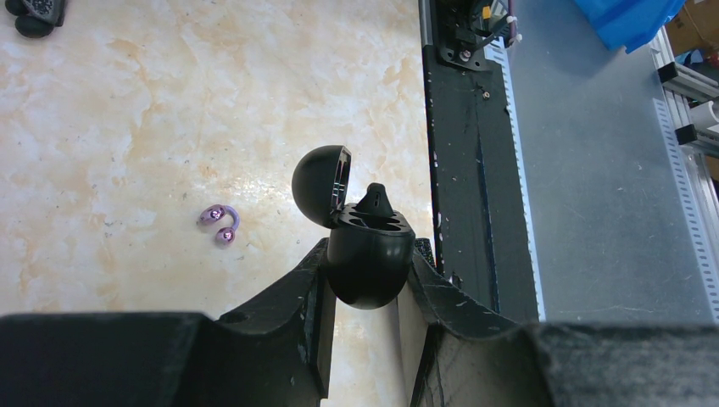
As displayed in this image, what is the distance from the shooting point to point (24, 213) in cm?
22.6

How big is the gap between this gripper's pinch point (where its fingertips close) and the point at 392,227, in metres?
0.041

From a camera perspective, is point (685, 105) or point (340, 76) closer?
point (340, 76)

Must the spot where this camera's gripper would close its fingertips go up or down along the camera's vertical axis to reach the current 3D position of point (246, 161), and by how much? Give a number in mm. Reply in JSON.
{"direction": "up", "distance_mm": 53}

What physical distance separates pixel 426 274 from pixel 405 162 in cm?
26.9

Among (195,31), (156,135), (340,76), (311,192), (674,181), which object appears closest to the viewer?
(311,192)

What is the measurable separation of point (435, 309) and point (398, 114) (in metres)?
0.321

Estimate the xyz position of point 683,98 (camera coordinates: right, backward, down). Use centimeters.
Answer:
(59.8, -68.0, -19.7)

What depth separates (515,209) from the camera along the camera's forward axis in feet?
1.335

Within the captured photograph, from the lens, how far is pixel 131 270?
242mm

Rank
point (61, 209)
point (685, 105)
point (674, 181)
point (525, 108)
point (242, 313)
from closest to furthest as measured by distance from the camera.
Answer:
1. point (242, 313)
2. point (61, 209)
3. point (525, 108)
4. point (674, 181)
5. point (685, 105)

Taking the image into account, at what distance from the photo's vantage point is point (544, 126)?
47.3 cm

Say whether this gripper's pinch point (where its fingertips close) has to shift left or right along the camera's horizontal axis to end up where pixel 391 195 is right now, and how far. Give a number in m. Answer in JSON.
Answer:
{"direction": "right", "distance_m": 0.024}

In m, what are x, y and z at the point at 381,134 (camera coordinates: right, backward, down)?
(0.015, -0.362, -0.068)

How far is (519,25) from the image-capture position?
514mm

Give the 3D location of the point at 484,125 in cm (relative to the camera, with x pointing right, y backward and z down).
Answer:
(13.8, -42.4, -9.1)

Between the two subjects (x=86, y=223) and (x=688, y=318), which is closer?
(x=86, y=223)

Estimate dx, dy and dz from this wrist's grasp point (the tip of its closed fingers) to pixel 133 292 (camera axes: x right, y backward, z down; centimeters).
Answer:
(-15.3, -9.0, 4.0)

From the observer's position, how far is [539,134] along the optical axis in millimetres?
464

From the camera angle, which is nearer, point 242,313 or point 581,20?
point 242,313

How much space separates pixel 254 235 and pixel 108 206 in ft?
0.324

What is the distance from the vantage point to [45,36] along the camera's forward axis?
0.256 meters

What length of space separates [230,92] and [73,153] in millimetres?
119

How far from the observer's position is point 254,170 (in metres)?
0.297

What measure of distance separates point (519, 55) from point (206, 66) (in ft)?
1.311

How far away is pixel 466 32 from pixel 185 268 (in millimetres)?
399

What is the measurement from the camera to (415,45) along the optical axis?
0.418m
